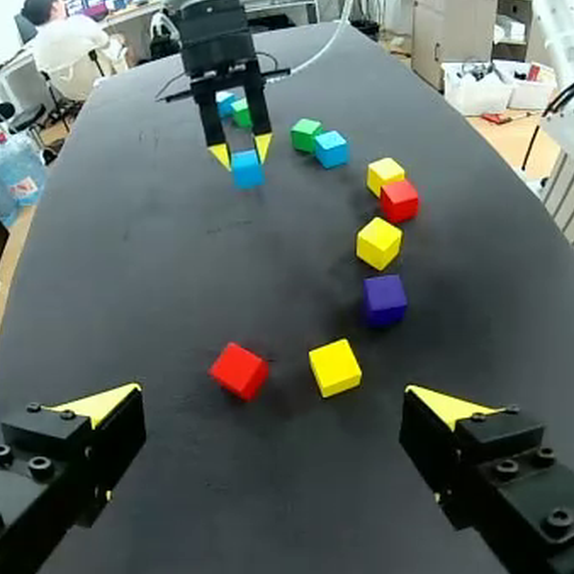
Q1. Flicking between left and right images of a stereo camera here, which would appear to jump less: the yellow cube seen at <335, 367> or the small light blue cube seen at <332, 146>?
A1. The small light blue cube

Q2. Which direction, right or left, should a viewer glance to move from the small light blue cube seen at <332, 146> over to the red cube seen at <238, 371> in this picture?
A2. Left

Q3. After rotating the picture half a turn, is the red cube seen at <238, 371> on the left or right of the small light blue cube seen at <332, 146>?
A3. Right

Q4. Moving at the same steady speed straight from the camera, which could the gripper reach last, the small light blue cube seen at <332, 146> or the red cube seen at <238, 371>?
A4. The small light blue cube

Q5. Sorting the yellow cube seen at <335, 367> and the small light blue cube seen at <332, 146> by pixel row counted from the top, smallest first, which ends up first in the list: the yellow cube seen at <335, 367> or the small light blue cube seen at <332, 146>?
A5. The small light blue cube

